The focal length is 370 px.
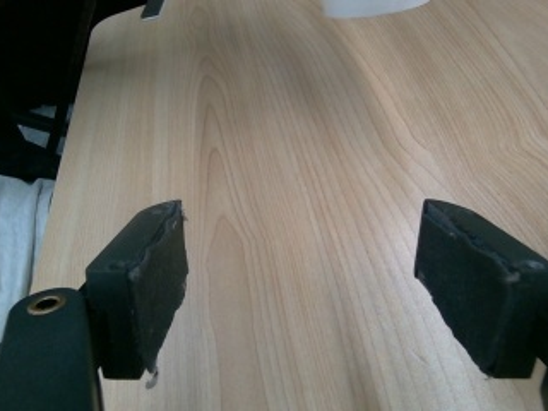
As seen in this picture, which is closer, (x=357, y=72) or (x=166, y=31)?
(x=357, y=72)

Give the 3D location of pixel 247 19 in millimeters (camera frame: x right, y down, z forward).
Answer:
(-25, -177, 352)

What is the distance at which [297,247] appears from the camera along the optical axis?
0.671ft

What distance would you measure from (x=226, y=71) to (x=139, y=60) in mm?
100

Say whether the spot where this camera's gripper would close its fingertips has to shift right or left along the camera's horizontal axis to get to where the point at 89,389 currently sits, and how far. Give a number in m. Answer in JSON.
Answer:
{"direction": "left", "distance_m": 0.032}

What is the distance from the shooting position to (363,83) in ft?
0.88

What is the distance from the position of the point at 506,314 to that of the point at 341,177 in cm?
16.3

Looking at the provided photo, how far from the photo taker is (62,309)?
0.06 metres

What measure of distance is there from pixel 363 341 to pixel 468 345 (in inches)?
3.86

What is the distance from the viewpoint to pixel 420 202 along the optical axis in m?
0.20

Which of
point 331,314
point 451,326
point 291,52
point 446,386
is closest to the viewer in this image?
point 451,326

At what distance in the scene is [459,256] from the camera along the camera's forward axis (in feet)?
0.26

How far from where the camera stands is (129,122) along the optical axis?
0.984ft

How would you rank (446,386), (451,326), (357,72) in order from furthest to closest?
(357,72)
(446,386)
(451,326)

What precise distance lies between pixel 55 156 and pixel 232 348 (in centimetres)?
30.3

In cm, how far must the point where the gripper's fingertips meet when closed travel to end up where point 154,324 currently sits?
5.2

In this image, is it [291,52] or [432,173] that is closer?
[432,173]

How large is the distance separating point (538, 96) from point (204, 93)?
9.13 inches

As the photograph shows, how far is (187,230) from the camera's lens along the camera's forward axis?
0.23m

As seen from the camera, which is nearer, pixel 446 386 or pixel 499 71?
pixel 446 386

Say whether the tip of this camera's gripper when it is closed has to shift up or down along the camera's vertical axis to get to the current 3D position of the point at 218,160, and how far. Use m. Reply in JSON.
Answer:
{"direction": "up", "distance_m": 0.037}

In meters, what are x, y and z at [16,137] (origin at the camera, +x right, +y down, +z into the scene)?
(-0.268, -0.070, 0.382)

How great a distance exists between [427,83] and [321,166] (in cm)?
9.9

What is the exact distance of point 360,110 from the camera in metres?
0.25

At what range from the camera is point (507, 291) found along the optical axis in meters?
0.07

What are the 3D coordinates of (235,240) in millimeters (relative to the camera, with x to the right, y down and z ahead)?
(-22, 20, 215)

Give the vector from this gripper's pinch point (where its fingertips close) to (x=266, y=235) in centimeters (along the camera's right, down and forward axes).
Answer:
(-1.2, 1.1, 10.0)
